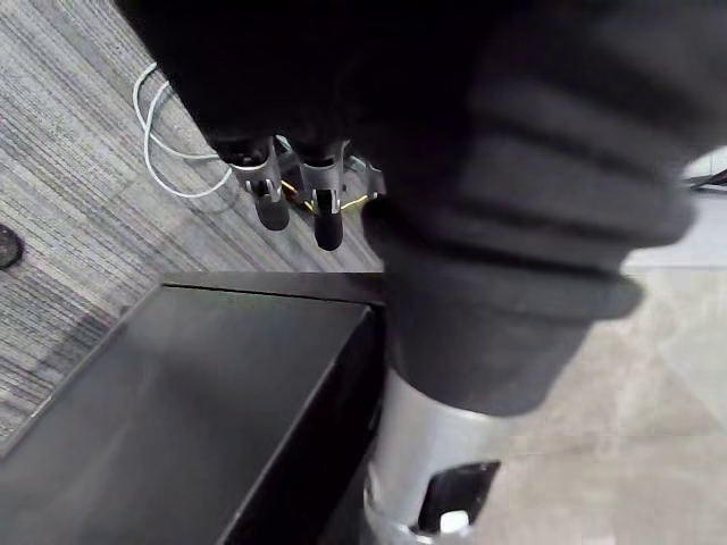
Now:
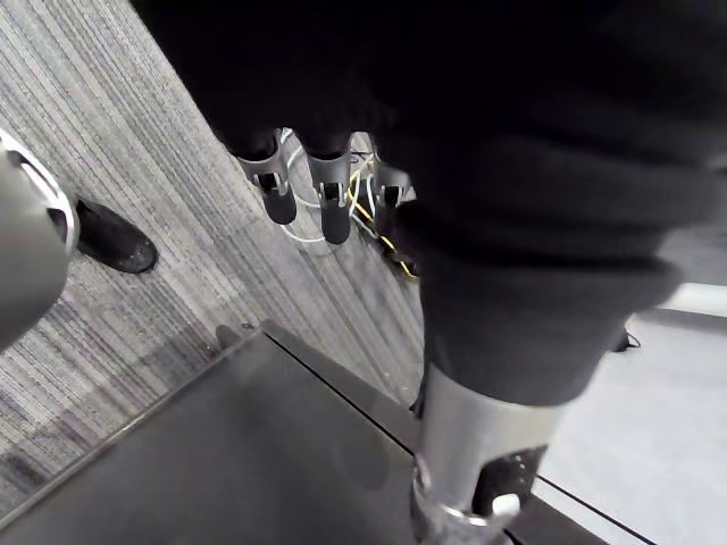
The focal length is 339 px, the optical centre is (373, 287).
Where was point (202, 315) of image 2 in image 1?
[99, 299]
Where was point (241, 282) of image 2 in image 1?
[133, 255]
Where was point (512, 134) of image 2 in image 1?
on the gripper
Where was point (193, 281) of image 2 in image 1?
[76, 264]
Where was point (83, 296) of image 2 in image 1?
out of view
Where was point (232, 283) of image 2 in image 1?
[123, 258]
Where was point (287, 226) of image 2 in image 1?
[172, 185]
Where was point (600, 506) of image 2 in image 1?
hidden
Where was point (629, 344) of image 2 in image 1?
hidden
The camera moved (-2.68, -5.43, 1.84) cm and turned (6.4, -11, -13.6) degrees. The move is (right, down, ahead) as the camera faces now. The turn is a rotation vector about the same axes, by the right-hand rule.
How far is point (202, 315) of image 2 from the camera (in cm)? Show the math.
Same point in image 1: (99, 299)
Lens distortion: small
Without the rotation = (99, 299) rotated by (-6.4, 11, 13.6) degrees = (193, 283)
Disparity in y = 283 - 315 = -32 px
Pixels from centre = 283 - 287 = -4 px
Depth = (focal length · move down - pixels from centre · move ahead) / disparity = (339 · (-5.43) - (-4) · 1.84) / (-32) = (-1840.77 - (-7.36)) / (-32) = -1833.41 / (-32) = 57.3 cm
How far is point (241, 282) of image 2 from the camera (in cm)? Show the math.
Same point in image 1: (133, 255)
Lens distortion: small
Without the rotation = (133, 255) rotated by (-6.4, 11, 13.6) degrees = (230, 252)
Disparity in y = 252 - 282 = -30 px
Pixels from centre = 252 - 287 = -35 px
Depth = (focal length · move down - pixels from centre · move ahead) / disparity = (339 · (-5.43) - (-35) · 1.84) / (-30) = (-1840.77 - (-64.4)) / (-30) = -1776.37 / (-30) = 59.2 cm
